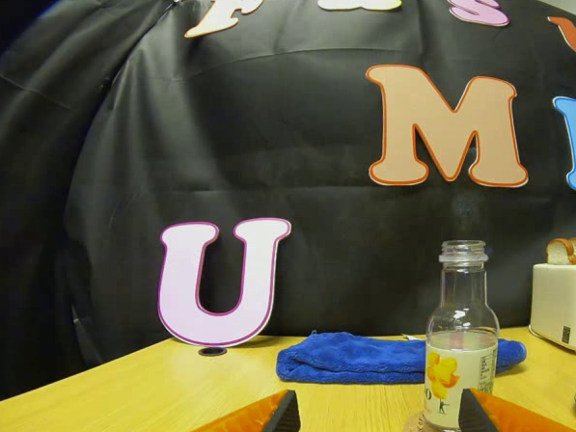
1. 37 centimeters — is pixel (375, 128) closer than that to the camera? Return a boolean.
false
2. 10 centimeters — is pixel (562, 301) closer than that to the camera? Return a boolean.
false
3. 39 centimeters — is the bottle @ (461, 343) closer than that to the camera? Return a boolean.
true
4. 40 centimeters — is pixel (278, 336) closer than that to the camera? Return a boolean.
false
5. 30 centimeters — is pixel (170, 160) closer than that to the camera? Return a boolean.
false
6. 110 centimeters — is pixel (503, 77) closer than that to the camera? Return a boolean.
true
